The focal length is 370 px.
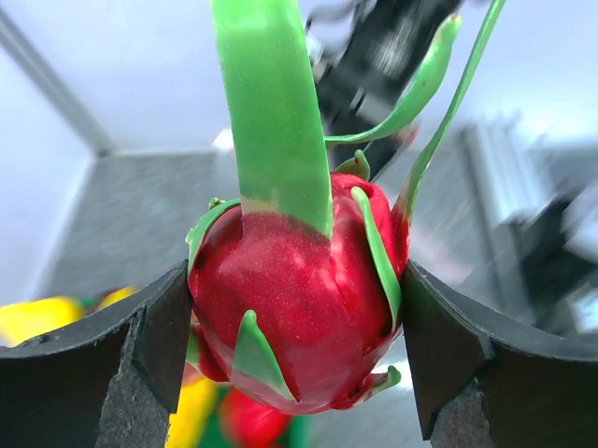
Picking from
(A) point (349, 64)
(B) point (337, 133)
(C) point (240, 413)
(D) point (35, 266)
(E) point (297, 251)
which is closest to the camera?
(E) point (297, 251)

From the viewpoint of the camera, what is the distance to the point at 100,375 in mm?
72

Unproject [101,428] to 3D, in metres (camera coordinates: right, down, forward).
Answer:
(-0.041, 0.041, 0.073)

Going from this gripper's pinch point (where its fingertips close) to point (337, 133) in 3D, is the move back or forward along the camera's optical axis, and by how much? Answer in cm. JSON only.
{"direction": "forward", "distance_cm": 14.6}

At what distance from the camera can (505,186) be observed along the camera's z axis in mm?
604

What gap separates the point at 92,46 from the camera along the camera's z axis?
561mm

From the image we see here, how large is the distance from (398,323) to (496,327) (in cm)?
5.0

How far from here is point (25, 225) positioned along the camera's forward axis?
58.6 cm

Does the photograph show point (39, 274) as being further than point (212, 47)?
Yes

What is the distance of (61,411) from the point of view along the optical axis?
61 mm

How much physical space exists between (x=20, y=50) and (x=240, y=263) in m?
0.67

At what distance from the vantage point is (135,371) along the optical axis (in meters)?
0.09

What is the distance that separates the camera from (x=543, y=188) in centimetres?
59.6

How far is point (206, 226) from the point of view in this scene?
0.13m

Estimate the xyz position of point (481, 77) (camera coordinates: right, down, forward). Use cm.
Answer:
(28.8, -24.1, 58.9)

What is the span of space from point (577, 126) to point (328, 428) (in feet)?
2.18

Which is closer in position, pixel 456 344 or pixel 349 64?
pixel 456 344

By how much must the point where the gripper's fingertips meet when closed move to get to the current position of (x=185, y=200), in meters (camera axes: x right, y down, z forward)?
(-0.209, -0.063, 0.498)

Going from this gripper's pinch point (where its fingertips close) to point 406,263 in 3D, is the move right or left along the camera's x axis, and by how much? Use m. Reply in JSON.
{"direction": "right", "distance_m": 0.040}

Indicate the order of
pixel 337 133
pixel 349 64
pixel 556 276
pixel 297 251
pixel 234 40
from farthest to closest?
pixel 556 276 > pixel 337 133 > pixel 349 64 > pixel 297 251 > pixel 234 40

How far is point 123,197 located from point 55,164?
0.13 metres

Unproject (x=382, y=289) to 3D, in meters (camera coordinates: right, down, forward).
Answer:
(0.026, 0.022, 0.123)

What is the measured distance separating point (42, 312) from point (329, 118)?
0.42 metres

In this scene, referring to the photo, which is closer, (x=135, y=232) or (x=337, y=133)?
(x=337, y=133)

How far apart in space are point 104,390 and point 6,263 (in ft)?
2.07

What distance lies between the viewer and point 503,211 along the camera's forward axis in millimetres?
580

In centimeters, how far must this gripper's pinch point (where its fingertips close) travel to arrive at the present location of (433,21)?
21.7
